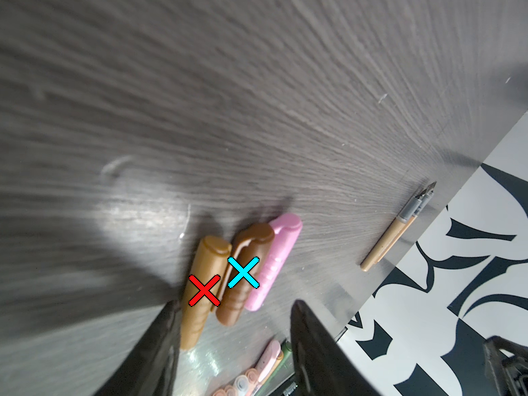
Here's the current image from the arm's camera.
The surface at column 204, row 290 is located 0.017 meters from the end effector's fingertips.
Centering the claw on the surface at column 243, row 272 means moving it 0.006 meters to the right and 0.008 meters up.
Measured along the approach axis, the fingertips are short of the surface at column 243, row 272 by 0.015 meters.
